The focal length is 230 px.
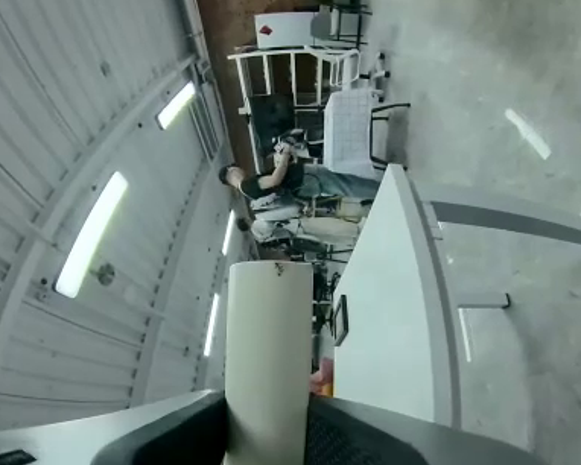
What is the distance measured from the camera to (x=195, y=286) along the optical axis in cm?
382.7

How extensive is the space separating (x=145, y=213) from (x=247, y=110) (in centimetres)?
238.9

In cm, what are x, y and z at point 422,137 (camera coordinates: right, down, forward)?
(93.8, -70.1, 154.1)

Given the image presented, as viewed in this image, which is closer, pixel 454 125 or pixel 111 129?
pixel 454 125

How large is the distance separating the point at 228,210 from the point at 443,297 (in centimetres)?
503.1

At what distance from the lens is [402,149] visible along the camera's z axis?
1876 millimetres

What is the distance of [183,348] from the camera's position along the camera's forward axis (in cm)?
324.1

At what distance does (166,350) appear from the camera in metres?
2.759

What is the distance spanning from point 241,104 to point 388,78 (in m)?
2.786

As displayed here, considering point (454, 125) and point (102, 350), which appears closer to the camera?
point (454, 125)

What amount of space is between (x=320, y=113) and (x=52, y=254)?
4021 millimetres

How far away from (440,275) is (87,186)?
253.6 centimetres

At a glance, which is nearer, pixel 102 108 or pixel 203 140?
pixel 102 108

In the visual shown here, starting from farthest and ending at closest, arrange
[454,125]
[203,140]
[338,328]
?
1. [203,140]
2. [454,125]
3. [338,328]

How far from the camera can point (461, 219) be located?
35.7 cm

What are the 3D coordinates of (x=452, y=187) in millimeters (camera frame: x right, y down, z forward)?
(273, -84, 357)

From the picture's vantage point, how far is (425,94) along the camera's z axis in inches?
57.26

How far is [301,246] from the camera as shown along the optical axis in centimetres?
287.5

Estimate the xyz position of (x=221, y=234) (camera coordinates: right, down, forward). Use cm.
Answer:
(-147.5, 2.5, 479.2)

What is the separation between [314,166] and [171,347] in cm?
316.1

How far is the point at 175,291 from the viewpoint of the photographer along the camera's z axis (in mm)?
3162

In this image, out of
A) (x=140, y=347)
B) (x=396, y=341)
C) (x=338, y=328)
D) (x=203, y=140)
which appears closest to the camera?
(x=396, y=341)

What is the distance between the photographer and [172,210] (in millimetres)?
3244
